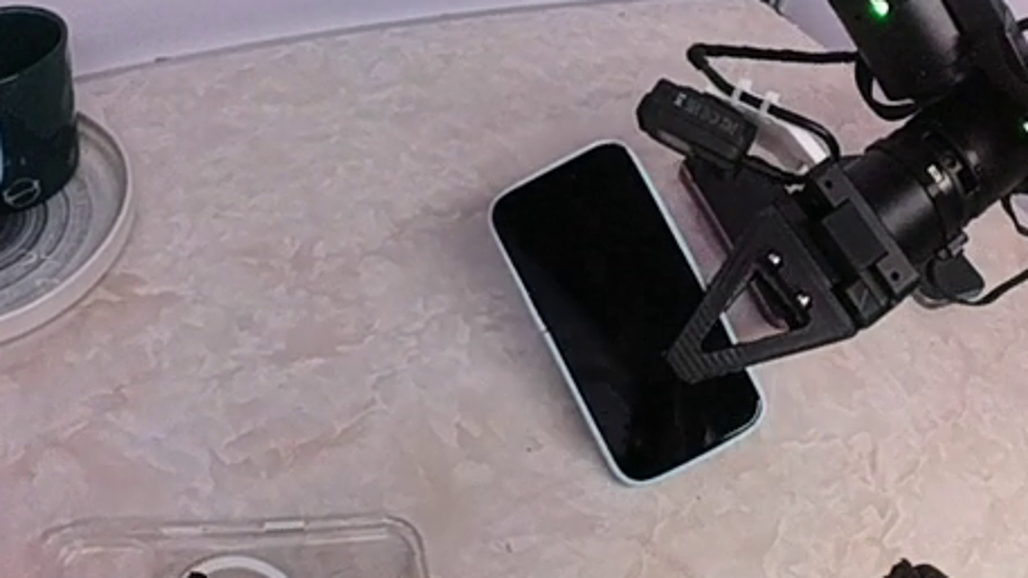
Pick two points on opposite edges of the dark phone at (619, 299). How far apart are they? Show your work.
True span ≈ 14.9 cm
Edge pixels: (552, 167), (699, 456)
Span in the image = √((699 − 552)² + (456 − 167)²) = 324 px
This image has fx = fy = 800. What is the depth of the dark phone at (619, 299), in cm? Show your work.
Depth = focal length × true span / span in the image = 800 × 14.9 / 324 = 36.8 cm
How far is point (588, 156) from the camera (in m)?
0.372
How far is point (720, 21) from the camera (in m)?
0.734
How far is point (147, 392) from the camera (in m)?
0.324
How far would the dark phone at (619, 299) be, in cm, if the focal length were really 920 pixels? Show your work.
Depth = focal length × true span / span in the image = 920 × 14.9 / 324 = 42.3 cm
